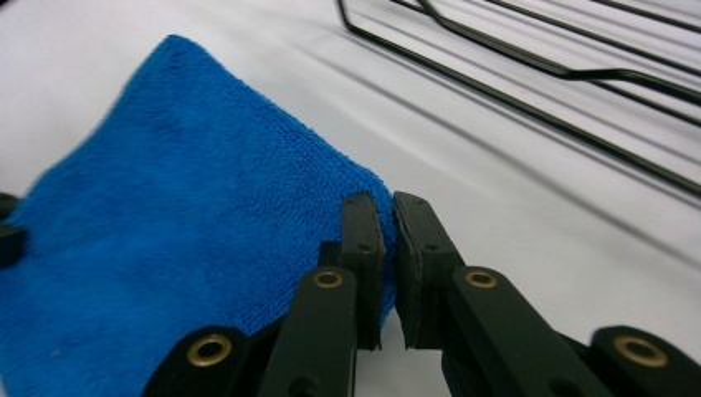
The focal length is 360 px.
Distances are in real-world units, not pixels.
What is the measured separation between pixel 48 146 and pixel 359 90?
0.629 ft

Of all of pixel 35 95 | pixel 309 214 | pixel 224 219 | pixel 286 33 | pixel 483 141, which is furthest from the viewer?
pixel 35 95

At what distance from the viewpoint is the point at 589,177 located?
0.15 meters

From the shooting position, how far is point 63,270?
5.65 inches

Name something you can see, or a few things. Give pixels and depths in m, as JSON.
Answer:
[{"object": "cloth", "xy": [182, 215], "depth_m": 0.148}]

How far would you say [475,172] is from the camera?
156 mm

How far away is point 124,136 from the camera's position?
15.8cm

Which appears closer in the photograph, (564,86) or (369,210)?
(369,210)

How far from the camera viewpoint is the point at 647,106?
0.502 feet

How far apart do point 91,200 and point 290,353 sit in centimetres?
14.6

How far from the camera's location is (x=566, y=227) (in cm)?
14.0

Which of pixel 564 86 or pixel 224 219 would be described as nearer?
pixel 224 219

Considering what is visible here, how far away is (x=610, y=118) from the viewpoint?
0.506 feet

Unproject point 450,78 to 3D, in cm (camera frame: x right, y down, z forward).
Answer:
(5.0, -6.0, 17.9)

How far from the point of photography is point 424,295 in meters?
0.07

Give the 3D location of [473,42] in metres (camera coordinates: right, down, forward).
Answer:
(0.064, -0.081, 0.186)

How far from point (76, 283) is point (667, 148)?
242mm

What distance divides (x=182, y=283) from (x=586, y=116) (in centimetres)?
18.1
